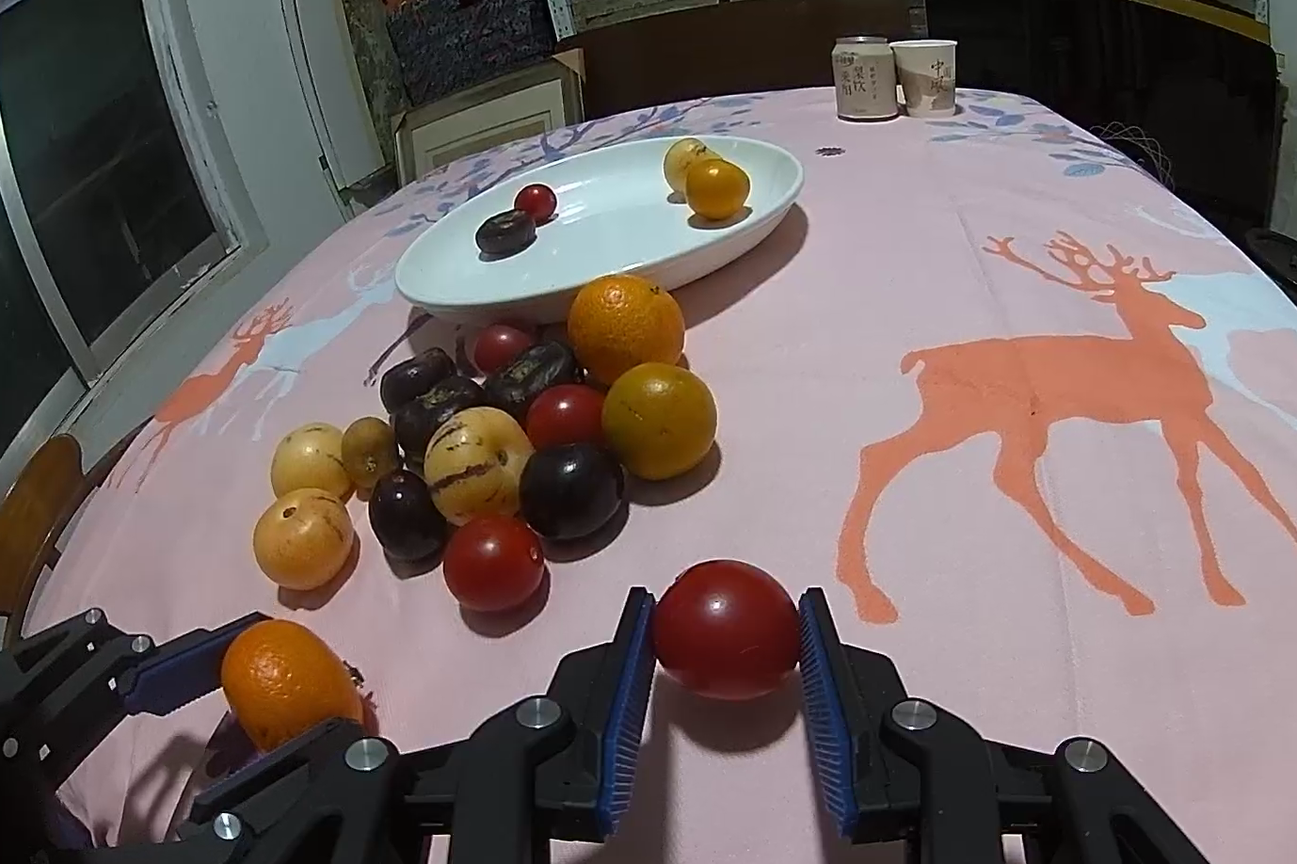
- For the paper cup at x=925, y=61 to reach the big orange at x=622, y=320, which depth direction relative to the camera is needed: farther or closer?
= closer
- When the red tomato at x=727, y=622 is moved over to the big orange at x=622, y=320, does it end up farther from the camera or closer to it?
= farther
- Which direction on screen, down or up, brings the paper cup at x=925, y=61 to the red tomato at x=727, y=622?
= down
- Horizontally in the photo, is the path from the white plate at x=617, y=218 to the paper cup at x=925, y=61 to the right or to the left?
= right
